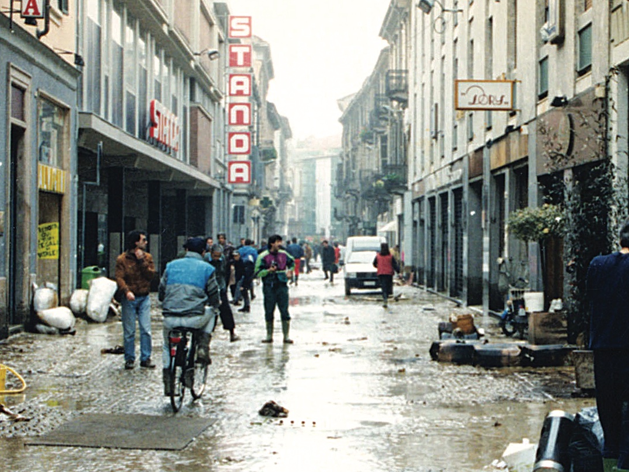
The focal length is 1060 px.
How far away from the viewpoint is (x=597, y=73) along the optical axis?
1533cm

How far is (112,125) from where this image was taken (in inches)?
1013

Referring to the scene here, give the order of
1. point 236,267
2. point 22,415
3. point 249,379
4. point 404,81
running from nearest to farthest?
point 22,415
point 249,379
point 236,267
point 404,81

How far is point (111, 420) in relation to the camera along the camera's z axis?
31.6 feet

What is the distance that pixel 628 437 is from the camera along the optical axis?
18.6ft

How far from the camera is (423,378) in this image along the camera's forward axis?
12.8 m

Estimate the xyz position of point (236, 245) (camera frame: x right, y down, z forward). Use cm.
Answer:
(-416, 51, 5792)

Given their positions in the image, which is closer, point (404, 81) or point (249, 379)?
point (249, 379)

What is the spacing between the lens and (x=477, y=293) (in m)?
27.3

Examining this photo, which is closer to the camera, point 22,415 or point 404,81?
point 22,415

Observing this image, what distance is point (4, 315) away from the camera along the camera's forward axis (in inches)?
680

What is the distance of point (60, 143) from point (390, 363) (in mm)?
10357

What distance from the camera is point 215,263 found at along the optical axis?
23.4 metres

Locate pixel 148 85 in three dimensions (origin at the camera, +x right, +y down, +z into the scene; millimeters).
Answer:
(-4867, -4433, 31893)

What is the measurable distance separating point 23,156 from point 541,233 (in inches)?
357

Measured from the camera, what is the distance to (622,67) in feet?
47.0

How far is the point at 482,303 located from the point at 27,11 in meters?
13.2

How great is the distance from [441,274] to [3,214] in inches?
805

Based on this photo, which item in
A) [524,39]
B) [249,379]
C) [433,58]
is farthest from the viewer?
[433,58]

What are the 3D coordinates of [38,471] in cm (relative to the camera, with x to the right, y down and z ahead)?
(-189, 162, 747)

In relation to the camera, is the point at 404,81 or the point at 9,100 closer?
the point at 9,100

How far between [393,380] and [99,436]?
15.4ft

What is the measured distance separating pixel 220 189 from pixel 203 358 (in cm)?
4048
